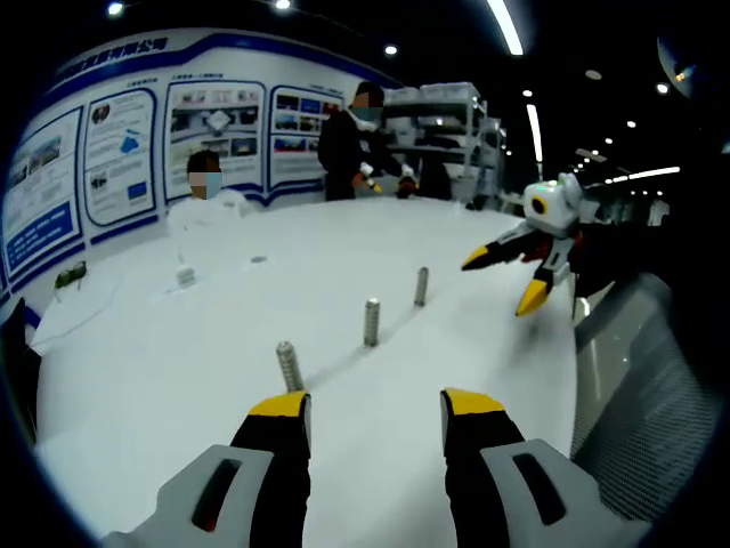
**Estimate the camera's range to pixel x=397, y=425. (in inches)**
around 7.0 in

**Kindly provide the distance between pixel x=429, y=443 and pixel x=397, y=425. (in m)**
around 0.032 m

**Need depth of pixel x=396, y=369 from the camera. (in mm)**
around 238 mm

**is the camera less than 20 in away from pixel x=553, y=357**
yes

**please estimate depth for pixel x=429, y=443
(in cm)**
around 15.9 cm

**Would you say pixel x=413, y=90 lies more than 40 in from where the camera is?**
yes

